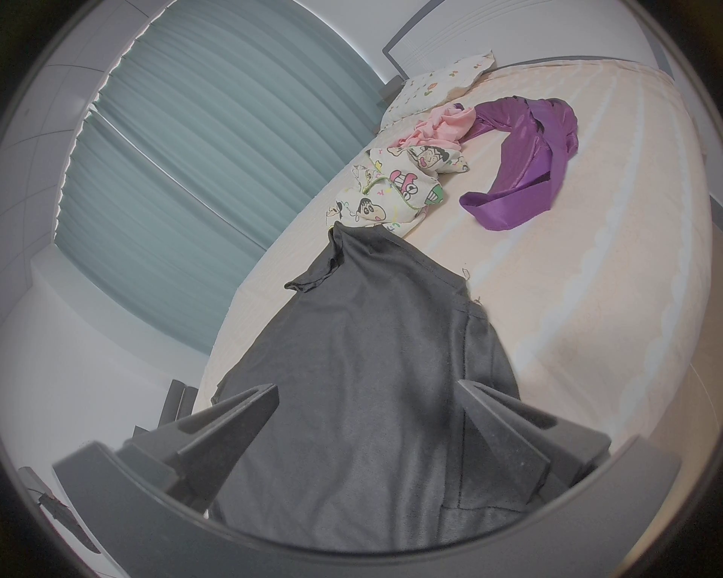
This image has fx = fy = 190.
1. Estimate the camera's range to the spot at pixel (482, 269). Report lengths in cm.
16.0 cm.
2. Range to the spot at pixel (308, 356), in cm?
25.8 cm.
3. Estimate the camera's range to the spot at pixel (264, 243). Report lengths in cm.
156.4 cm.
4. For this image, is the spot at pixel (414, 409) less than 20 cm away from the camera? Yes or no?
Yes.
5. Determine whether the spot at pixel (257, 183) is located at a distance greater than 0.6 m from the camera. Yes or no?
Yes.
